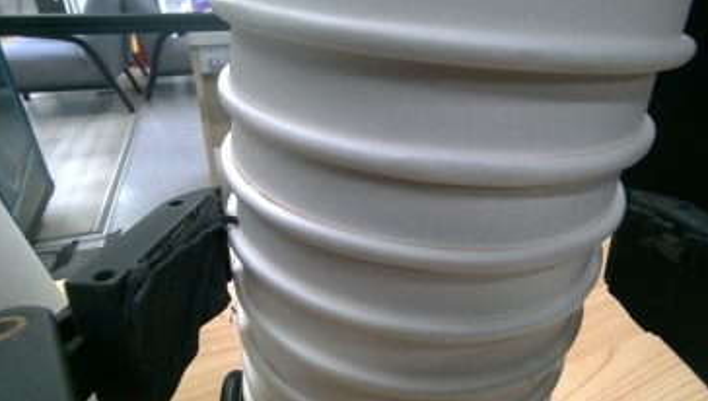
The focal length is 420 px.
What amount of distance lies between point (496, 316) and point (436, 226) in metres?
0.018

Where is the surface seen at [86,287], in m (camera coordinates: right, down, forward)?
(-0.039, 0.013, 0.063)

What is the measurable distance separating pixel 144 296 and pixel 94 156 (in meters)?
2.582

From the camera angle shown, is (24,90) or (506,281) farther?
(24,90)

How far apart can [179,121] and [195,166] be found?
76.1 cm

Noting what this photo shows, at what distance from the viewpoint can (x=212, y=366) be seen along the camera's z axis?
304 mm

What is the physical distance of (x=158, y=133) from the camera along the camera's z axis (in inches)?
102.10

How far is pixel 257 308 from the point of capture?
0.239 feet

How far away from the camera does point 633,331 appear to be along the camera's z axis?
32.5 centimetres

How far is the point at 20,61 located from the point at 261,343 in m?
3.318

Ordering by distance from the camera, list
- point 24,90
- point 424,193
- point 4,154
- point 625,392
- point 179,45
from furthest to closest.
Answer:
1. point 179,45
2. point 24,90
3. point 4,154
4. point 625,392
5. point 424,193

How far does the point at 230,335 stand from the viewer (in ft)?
1.077

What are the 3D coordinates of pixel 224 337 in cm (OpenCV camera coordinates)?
(-9.8, 10.5, 32.7)

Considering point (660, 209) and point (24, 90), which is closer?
point (660, 209)

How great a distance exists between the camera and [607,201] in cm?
6.0

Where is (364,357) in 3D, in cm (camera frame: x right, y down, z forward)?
(0.2, 2.3, 6.2)

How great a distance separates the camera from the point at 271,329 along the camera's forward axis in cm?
7.0

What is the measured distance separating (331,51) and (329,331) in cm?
3.9

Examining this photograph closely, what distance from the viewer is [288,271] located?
0.205 feet

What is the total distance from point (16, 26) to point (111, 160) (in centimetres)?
149.1

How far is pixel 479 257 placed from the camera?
5.2 cm

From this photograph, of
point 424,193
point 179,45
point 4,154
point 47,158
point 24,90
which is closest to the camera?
point 424,193

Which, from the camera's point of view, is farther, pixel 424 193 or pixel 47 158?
pixel 47 158
